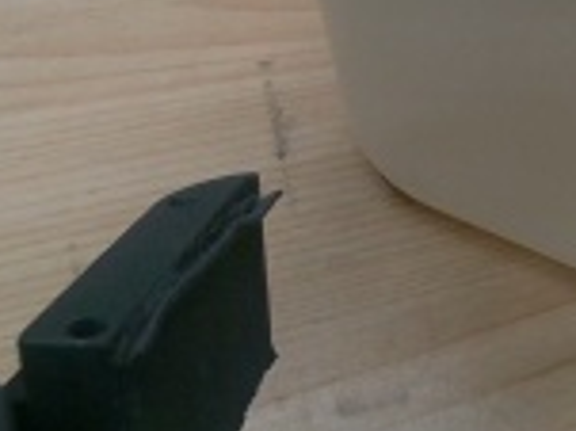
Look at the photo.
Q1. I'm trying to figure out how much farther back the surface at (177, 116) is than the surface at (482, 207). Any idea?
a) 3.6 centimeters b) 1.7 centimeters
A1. a

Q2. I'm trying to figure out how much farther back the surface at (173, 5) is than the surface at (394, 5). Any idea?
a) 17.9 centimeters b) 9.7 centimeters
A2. b

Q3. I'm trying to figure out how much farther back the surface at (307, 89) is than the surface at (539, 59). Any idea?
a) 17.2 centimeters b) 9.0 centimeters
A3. b

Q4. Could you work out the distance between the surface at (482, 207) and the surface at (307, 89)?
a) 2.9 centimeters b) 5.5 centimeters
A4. b

